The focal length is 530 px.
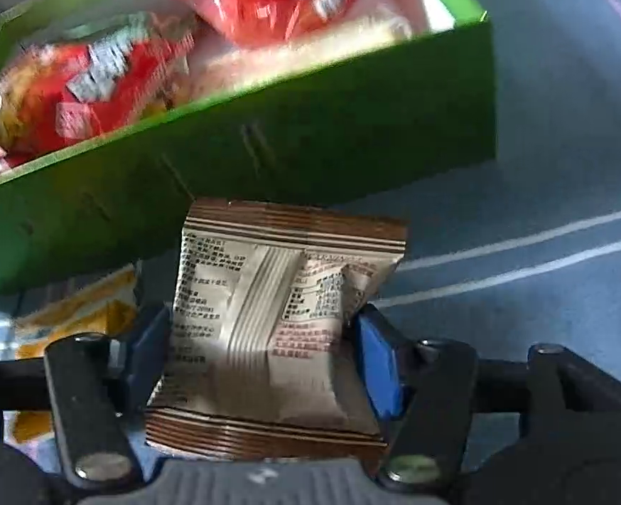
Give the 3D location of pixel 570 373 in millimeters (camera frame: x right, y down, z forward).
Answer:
(44, 21, 80)

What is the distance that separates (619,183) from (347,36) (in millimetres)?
141

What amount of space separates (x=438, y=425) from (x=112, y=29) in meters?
0.30

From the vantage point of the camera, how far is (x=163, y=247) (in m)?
0.23

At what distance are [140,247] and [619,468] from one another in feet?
0.68

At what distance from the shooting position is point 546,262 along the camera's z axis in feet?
0.58

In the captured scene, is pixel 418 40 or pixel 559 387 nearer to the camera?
pixel 559 387

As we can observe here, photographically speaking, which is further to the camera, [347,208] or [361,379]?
[347,208]

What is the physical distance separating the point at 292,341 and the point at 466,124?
0.12m

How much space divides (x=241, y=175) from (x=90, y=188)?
0.197ft

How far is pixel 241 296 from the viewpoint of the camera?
0.12 meters

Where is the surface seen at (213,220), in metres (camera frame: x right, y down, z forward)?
(-0.025, -0.008, 0.134)

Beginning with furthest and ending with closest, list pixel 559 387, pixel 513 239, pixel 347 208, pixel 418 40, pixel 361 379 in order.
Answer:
pixel 347 208, pixel 513 239, pixel 418 40, pixel 361 379, pixel 559 387

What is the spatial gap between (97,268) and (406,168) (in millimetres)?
146

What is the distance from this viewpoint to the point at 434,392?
0.08m

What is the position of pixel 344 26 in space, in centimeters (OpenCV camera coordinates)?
(1.9, -11.1, 24.4)

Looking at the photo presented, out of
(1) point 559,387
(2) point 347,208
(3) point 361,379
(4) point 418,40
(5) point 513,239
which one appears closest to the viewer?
(1) point 559,387

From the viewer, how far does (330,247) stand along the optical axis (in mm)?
131

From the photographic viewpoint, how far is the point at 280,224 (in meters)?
0.14

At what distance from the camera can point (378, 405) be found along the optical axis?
0.10 metres

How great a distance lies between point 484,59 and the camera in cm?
17.1

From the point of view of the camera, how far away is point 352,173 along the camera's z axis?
20.6 cm

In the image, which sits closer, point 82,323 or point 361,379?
point 361,379
